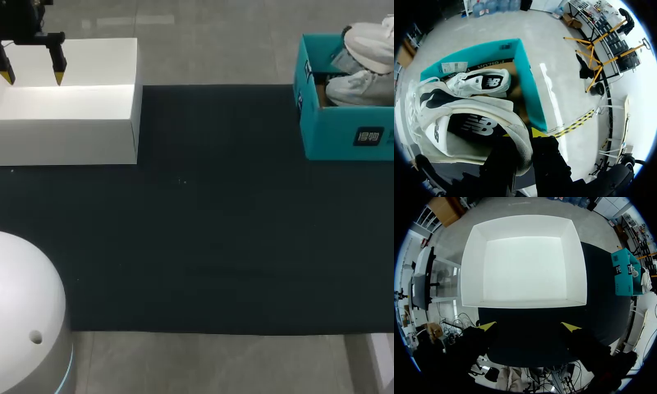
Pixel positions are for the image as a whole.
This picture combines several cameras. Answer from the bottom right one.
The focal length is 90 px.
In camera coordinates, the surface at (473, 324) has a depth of 114 centimetres.
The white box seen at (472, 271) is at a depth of 26 centimetres.
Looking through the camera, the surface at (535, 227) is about 29 centimetres away.
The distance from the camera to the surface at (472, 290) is 27 centimetres.
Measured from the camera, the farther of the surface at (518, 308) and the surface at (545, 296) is the surface at (545, 296).
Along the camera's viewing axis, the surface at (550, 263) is 35 centimetres out.
